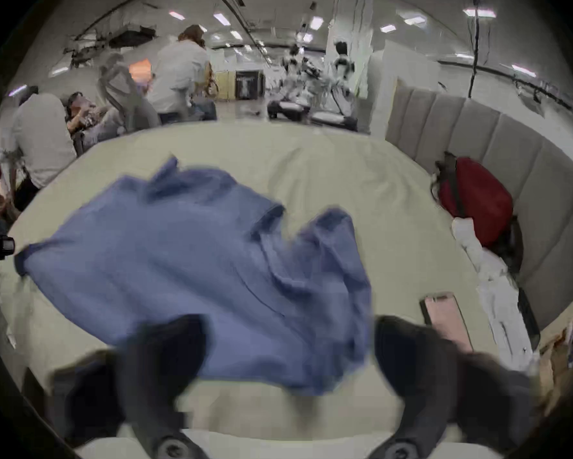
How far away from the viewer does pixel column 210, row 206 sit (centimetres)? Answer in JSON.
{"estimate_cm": 28.0}

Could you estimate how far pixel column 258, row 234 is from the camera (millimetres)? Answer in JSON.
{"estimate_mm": 255}

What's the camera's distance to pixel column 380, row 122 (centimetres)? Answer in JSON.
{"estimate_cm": 230.7}

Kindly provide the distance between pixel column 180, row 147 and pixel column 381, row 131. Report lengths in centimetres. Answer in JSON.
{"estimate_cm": 292.1}

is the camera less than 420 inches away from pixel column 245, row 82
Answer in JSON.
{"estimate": true}

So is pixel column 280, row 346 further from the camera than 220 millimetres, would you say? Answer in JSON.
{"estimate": false}

